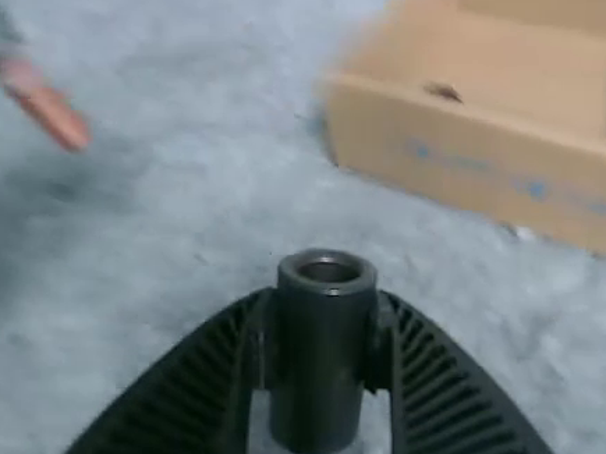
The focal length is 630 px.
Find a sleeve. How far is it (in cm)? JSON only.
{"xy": [318, 362], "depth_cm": 12.0}
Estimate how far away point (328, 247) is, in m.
0.25
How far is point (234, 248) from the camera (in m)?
0.26
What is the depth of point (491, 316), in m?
0.23
